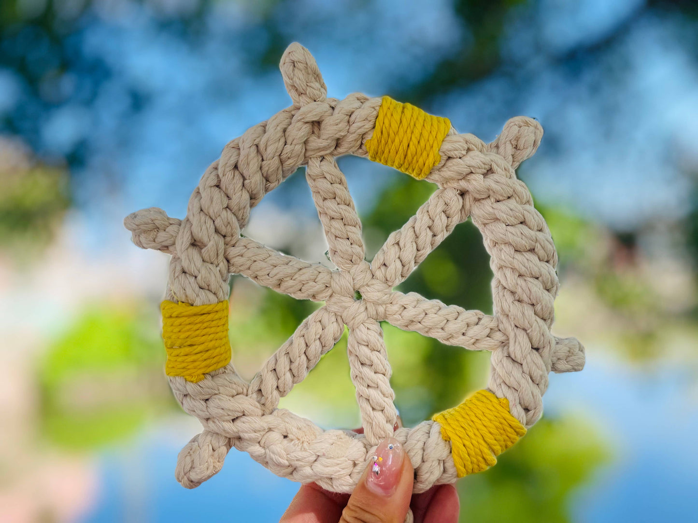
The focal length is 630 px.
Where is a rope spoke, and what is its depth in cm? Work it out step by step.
Location: (336, 212)
Endpoints: (320, 158), (350, 268)
Apparent size = sqrt((350 - 320)**2 + (268 - 158)**2) = 114 px
True size ~ 4.3 cm
Depth = focal length * true size / apparent size = 630 * 4.3 / 114 = 23.8 cm
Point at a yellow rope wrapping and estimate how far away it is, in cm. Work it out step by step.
Location: (478, 431)
Endpoints: (453, 460), (508, 400)
Apparent size = sqrt((508 - 453)**2 + (460 - 400)**2) = 81 px
True size ~ 2.9 cm
Depth = focal length * true size / apparent size = 630 * 2.9 / 81 = 22.6 cm
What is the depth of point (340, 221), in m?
0.234
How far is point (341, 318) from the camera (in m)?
0.235
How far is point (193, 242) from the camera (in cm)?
22.5
